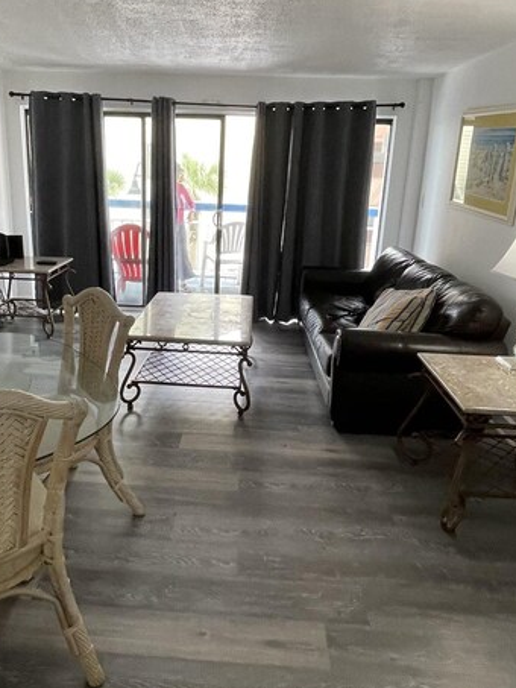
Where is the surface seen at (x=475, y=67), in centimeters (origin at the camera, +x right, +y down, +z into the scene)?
(167, -216, 402)

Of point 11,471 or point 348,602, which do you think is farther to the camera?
point 348,602

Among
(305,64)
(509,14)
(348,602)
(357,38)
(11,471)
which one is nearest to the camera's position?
(11,471)

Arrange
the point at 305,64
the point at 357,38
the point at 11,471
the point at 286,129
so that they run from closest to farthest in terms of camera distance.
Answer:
the point at 11,471, the point at 357,38, the point at 305,64, the point at 286,129

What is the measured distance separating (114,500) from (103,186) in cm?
362

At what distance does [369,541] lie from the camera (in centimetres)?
237

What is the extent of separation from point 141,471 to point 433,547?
1.43 m

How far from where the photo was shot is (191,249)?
5596mm

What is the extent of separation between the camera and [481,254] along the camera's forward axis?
3.87 meters

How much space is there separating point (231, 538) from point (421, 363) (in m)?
1.46

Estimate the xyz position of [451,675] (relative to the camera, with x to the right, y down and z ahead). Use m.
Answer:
(0.62, 1.07, 1.81)

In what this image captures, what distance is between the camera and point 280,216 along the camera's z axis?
523 centimetres

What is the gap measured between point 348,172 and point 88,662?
4.62 meters

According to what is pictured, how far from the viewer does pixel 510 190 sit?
11.2 ft

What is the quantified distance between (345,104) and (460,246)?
5.97 ft

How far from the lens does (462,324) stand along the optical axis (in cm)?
310

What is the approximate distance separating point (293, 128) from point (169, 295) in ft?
6.97

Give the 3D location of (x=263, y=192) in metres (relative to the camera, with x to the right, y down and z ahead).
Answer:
(0.04, -1.55, 5.13)

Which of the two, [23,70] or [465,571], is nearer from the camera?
[465,571]

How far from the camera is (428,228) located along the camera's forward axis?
4984 mm

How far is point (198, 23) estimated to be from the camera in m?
3.02

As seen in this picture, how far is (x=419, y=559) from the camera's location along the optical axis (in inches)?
90.0

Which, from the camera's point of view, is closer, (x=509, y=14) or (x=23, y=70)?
(x=509, y=14)
